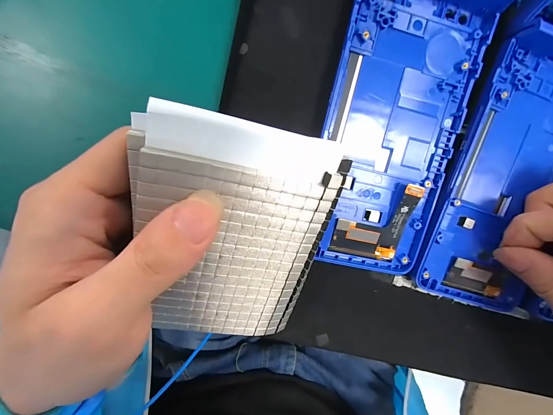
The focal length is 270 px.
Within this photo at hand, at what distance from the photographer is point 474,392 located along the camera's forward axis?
50.2 cm

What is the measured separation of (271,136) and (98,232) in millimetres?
76

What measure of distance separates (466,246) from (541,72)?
116 mm

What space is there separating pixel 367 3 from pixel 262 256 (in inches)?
5.63

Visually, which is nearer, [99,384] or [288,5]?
[99,384]

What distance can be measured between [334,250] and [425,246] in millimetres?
58

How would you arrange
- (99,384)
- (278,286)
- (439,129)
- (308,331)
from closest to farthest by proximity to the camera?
(99,384) < (278,286) < (439,129) < (308,331)

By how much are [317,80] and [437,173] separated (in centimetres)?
9.3

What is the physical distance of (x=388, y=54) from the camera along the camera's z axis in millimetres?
152

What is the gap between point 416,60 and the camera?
0.509 ft

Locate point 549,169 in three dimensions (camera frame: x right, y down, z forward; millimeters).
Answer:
(179, -25, 176)

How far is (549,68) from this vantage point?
167 mm

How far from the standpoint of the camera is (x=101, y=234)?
0.105m

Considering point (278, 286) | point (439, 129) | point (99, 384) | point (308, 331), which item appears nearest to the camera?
point (99, 384)

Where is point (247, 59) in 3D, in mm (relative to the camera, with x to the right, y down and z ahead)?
(-16, -85, 154)

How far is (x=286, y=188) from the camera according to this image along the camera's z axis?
112 millimetres

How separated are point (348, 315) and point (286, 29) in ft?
0.628

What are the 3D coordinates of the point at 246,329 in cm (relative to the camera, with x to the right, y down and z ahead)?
(-1.7, 6.9, 15.2)

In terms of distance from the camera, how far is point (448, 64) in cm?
15.6

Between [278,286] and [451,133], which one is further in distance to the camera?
[451,133]

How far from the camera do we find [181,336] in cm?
30.2

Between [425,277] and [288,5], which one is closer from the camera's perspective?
[288,5]

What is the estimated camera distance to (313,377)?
0.305 meters
